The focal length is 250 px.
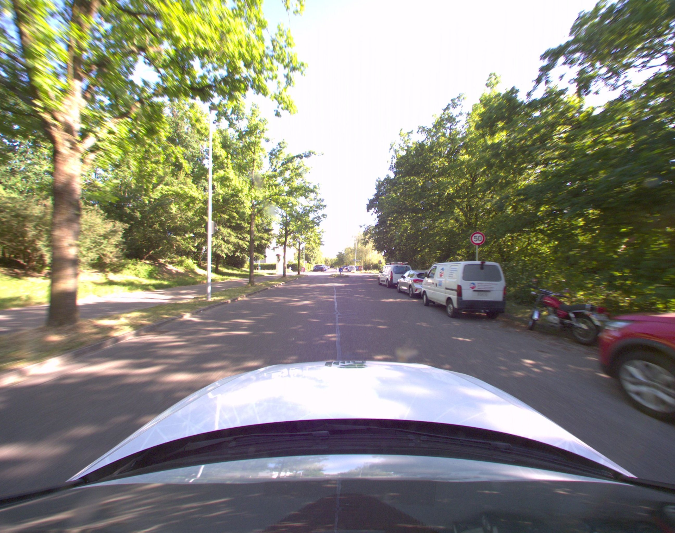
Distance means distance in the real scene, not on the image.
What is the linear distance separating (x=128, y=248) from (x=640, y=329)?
24.3m

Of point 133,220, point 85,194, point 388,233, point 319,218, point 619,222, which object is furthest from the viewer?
point 319,218

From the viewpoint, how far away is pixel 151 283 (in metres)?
16.0

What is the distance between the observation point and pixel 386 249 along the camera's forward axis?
27.9m

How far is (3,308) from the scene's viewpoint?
26.8ft

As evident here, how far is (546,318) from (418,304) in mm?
4742

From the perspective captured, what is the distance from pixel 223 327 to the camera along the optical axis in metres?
6.74

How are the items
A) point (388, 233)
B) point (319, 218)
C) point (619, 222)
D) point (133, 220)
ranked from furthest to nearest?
point (319, 218) > point (388, 233) > point (133, 220) > point (619, 222)

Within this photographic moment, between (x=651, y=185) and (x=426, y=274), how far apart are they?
6.47 meters

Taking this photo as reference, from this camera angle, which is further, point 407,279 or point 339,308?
point 407,279

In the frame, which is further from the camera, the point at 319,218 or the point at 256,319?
the point at 319,218

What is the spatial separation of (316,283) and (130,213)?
15.5 meters

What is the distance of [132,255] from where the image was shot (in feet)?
62.7

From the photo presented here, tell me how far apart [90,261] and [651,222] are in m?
20.4

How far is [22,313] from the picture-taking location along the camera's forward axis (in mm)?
7702

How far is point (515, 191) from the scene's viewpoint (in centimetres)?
731

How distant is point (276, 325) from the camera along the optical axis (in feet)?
22.2

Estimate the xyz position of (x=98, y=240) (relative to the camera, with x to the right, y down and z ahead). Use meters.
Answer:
(-13.15, -1.28, 13.65)

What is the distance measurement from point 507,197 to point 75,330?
37.2ft

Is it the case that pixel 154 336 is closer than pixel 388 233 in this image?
Yes

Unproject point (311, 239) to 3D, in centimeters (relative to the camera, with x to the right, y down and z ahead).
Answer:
(-478, -393, 3979)

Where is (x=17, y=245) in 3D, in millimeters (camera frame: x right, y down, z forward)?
(-14373, -851, 11175)

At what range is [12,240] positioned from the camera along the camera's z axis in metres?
10.9
